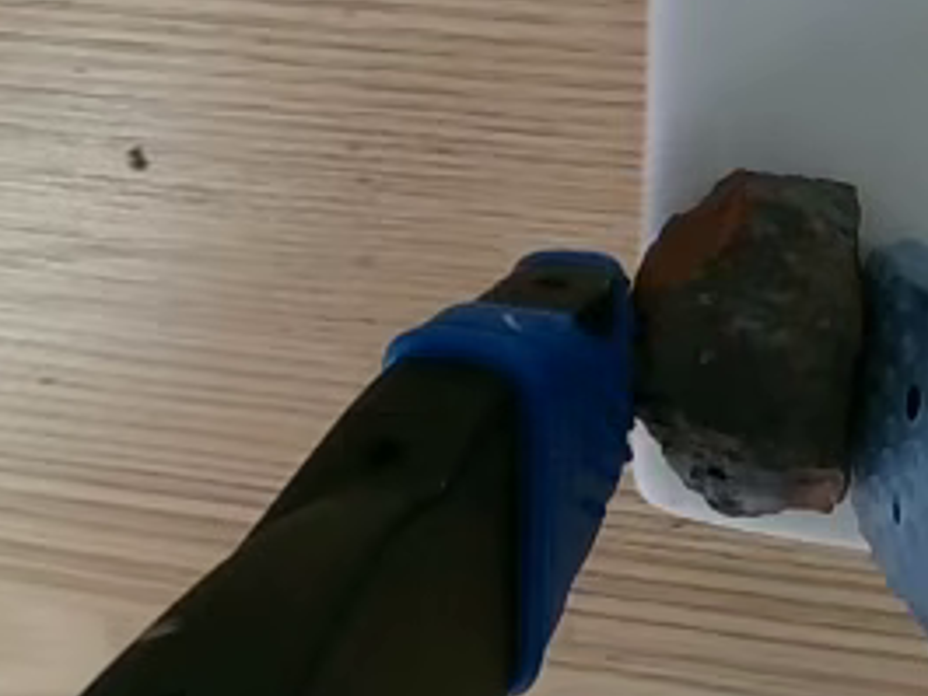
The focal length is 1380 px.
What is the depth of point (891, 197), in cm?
11.1
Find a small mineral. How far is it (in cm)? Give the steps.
Pixel: (747, 320)
Edge pixels: (635, 344), (863, 344)
Span in pixels = 863 − 635 = 228 px
Physical span ≈ 2.1 cm
Depth = focal length × physical span / span in pixels = 1380 × 2.1 / 228 = 12.7 cm
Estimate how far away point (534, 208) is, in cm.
13.0
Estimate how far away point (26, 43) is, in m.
0.133
